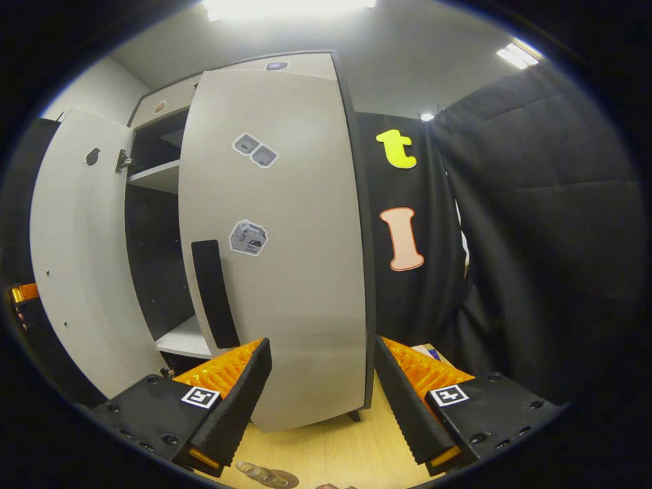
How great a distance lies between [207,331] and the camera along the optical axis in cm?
30.7

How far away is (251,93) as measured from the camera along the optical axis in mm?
289

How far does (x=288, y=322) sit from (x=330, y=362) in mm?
121

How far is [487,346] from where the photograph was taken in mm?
701

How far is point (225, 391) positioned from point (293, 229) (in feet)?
0.870

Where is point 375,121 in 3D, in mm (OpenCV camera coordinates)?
(270, -750, 964)

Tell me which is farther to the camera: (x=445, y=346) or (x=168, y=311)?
(x=445, y=346)

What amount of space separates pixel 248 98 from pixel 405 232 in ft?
2.766

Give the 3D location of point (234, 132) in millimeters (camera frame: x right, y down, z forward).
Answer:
(-151, -213, 294)

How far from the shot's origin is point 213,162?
0.295 metres

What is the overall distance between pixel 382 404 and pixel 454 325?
2.235 feet

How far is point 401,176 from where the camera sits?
3.121 ft

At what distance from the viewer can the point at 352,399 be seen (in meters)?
0.352

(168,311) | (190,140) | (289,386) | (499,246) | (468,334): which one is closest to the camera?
(190,140)

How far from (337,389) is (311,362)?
106 mm

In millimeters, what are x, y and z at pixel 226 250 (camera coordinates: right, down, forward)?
(-153, 11, 307)

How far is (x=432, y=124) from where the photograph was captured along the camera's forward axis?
0.933 metres

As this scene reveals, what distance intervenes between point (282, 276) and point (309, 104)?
333mm

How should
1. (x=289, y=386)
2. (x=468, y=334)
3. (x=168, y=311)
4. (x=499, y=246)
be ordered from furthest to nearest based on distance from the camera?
(x=468, y=334), (x=499, y=246), (x=168, y=311), (x=289, y=386)

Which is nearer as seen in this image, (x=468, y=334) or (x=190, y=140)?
(x=190, y=140)

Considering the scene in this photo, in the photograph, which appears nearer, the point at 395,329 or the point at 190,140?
the point at 190,140

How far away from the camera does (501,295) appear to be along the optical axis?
2.130 feet

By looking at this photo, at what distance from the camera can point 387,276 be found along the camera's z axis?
904mm
